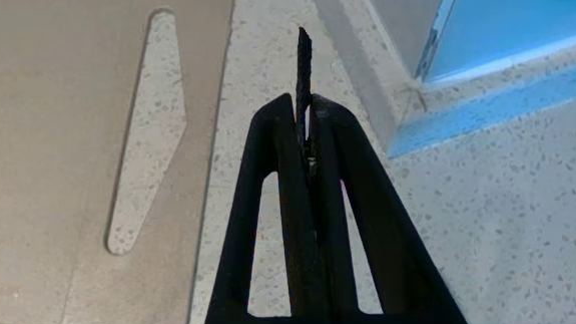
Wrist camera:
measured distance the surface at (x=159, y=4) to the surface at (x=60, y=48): 6.6 cm
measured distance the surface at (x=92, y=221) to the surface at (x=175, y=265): 5.1 cm
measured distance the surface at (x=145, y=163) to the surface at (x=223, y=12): 10.8 cm
